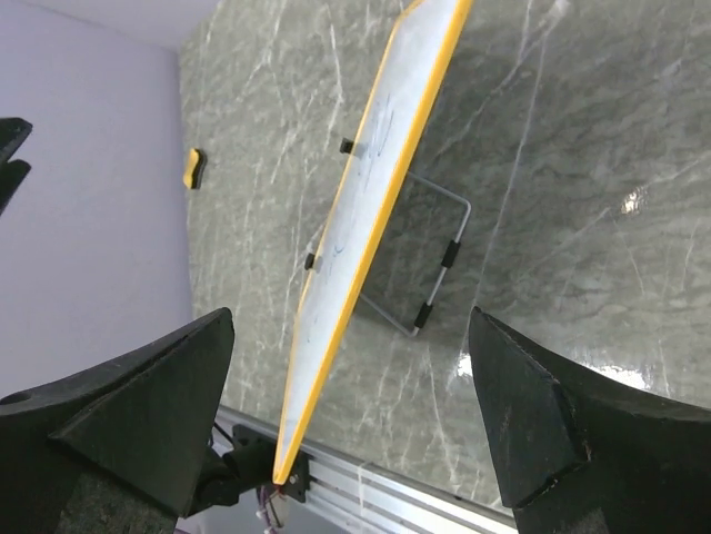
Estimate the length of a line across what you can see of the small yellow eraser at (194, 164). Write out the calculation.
Physical size ≈ 7.7 cm
Edges: (190, 189), (198, 149)
Size in pixels = √((198 − 190)² + (189 − 149)²) = 41 px
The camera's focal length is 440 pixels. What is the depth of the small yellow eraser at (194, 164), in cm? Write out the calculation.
Distance from the camera = focal length × physical size ÷ size in pixels = 440 × 7.7 ÷ 41 = 82.6 cm
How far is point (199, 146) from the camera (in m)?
0.817
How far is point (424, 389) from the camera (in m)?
0.457
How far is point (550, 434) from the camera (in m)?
0.082
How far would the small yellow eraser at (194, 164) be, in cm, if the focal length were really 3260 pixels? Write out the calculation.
Distance from the camera = focal length × physical size ÷ size in pixels = 3260 × 7.7 ÷ 41 = 612.2 cm
